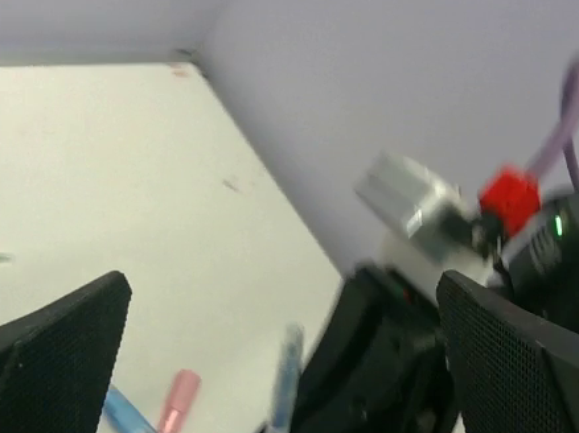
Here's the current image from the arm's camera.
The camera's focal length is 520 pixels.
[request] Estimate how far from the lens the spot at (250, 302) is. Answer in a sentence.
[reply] The camera is 72.0 cm from the spot at (250, 302).
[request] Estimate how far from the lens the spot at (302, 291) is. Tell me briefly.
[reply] Roughly 79.2 cm from the viewpoint.
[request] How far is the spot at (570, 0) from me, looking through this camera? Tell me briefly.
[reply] 61.5 cm, roughly.
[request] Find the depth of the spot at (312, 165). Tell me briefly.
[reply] Estimated at 90.9 cm.
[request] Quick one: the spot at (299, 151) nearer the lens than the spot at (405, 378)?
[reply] No
